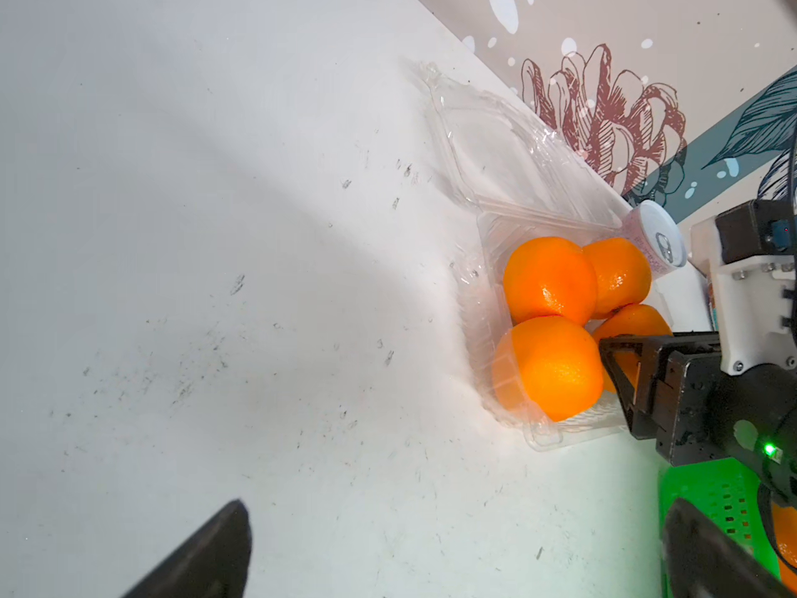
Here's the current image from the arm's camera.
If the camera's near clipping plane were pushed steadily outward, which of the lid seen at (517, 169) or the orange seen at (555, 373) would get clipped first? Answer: The orange.
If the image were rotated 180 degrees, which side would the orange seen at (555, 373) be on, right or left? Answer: Left.
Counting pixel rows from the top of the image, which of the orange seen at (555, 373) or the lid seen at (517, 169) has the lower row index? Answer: The lid.
